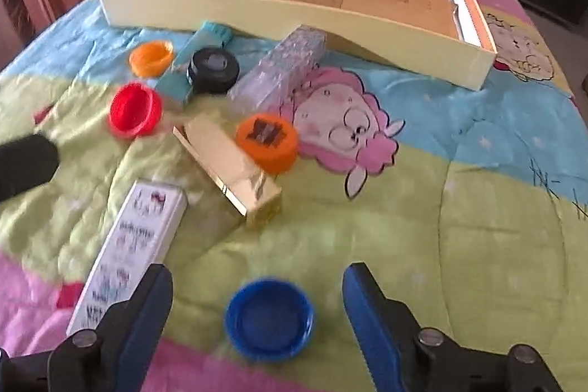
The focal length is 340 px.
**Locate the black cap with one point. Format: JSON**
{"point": [214, 67]}

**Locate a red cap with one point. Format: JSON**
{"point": [134, 109]}

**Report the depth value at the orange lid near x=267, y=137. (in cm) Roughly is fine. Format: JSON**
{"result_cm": 16}

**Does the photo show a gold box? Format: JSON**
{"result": true}

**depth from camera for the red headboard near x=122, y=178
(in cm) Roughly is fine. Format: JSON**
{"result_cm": null}

